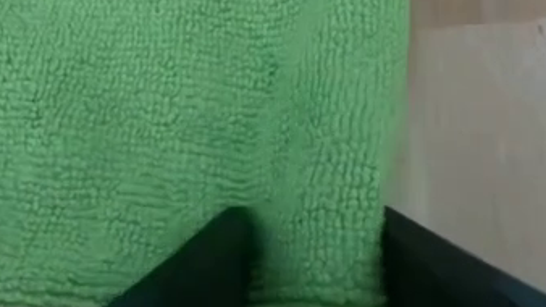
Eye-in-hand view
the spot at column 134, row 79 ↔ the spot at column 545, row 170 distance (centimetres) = 9
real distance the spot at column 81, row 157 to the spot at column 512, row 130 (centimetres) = 9
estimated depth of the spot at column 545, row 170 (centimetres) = 11
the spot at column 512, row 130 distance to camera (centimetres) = 11
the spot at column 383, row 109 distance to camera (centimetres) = 11
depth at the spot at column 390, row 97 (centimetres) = 11
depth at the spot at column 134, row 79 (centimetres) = 12
